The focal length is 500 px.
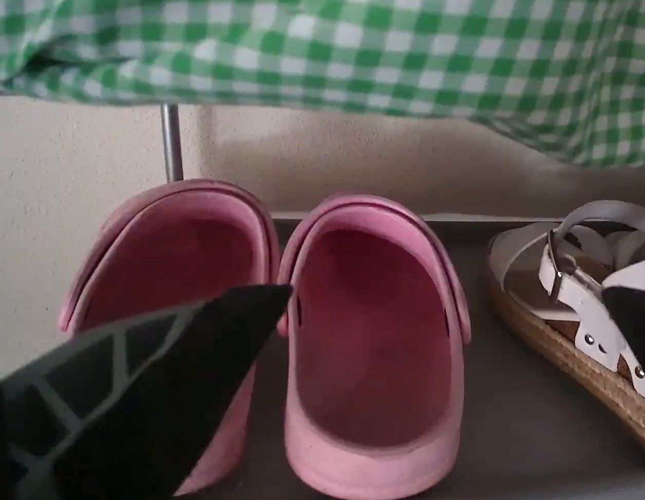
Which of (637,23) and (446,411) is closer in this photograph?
(637,23)

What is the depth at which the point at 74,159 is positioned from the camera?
449mm

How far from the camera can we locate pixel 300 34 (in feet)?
0.219

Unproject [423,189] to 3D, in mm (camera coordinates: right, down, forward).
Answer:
(88, -52, 448)

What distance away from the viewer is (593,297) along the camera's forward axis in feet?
0.658

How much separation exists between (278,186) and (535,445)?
1.034 ft

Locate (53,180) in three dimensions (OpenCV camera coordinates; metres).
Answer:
(-0.238, -0.056, 0.462)

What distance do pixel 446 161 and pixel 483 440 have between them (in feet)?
0.853

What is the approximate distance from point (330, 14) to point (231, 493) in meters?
0.201

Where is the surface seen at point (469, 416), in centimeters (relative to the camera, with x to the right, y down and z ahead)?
(7.1, 8.5, 25.1)

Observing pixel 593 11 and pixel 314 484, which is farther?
pixel 314 484

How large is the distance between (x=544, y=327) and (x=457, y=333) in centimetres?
6.6

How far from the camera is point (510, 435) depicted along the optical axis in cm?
23.5

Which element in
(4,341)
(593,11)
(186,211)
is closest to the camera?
(593,11)

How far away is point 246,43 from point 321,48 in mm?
11

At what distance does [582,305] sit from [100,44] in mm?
208

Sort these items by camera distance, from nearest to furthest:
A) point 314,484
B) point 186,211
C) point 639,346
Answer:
point 639,346 → point 314,484 → point 186,211

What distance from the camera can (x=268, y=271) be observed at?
0.925 ft

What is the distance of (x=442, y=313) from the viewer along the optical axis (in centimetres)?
26.8

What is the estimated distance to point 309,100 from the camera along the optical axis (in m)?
0.077

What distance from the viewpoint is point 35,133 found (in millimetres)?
445

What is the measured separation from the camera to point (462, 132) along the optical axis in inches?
16.41

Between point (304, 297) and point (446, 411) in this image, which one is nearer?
point (446, 411)
